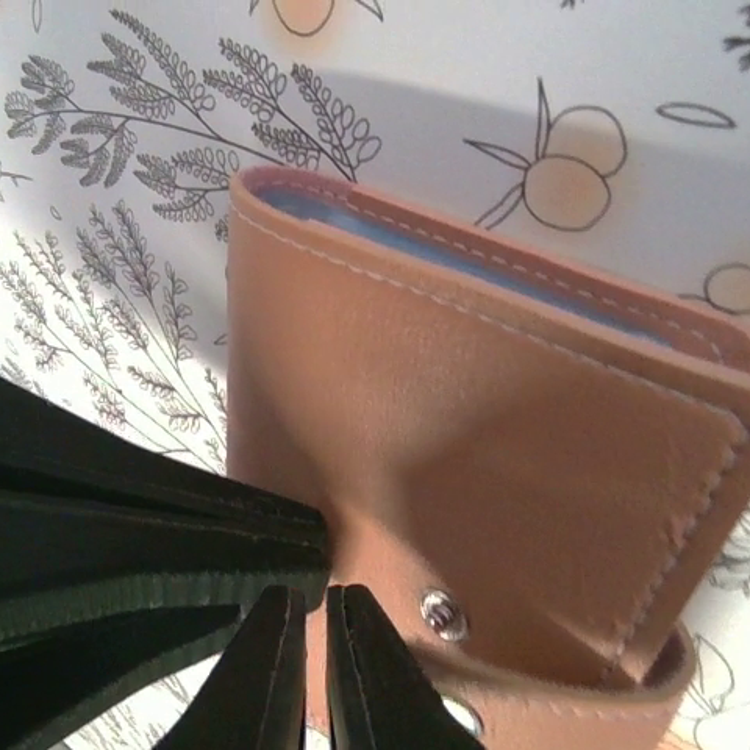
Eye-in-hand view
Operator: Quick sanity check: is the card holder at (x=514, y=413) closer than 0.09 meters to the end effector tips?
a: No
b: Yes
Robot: b
